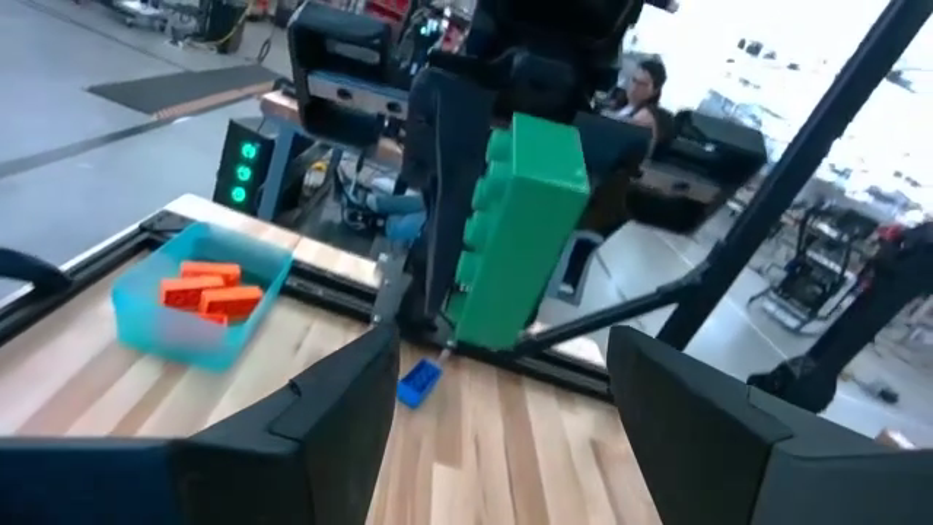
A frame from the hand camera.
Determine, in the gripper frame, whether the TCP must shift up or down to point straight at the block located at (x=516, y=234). The gripper should go up.
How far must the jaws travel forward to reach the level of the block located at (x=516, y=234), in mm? Around 21 millimeters forward.
